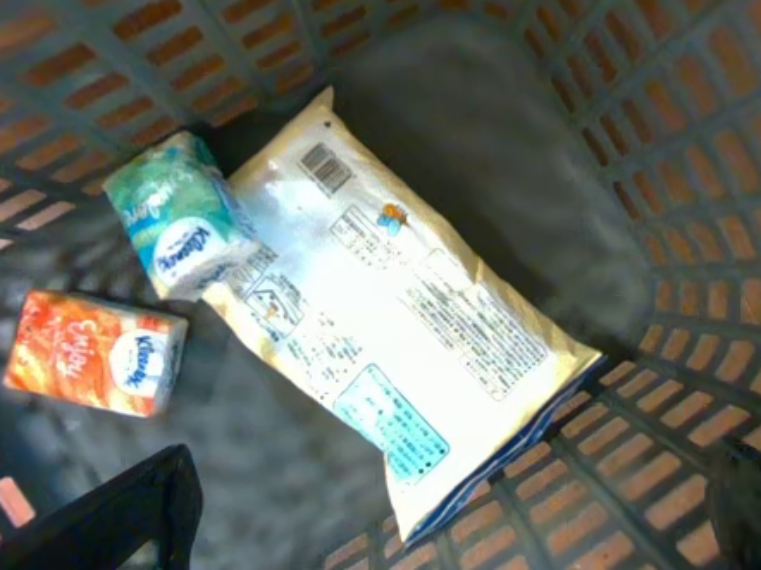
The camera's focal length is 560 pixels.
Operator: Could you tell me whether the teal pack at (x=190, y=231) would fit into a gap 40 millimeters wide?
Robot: No
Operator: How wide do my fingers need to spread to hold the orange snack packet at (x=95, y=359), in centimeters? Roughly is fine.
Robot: 5 centimeters
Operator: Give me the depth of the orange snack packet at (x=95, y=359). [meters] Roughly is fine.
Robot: 0.28 meters
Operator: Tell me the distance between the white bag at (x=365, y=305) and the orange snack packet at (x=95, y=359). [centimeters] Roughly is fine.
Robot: 14 centimeters
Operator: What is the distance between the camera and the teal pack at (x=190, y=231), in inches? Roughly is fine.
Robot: 10 inches
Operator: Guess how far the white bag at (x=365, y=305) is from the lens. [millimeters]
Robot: 291 millimeters
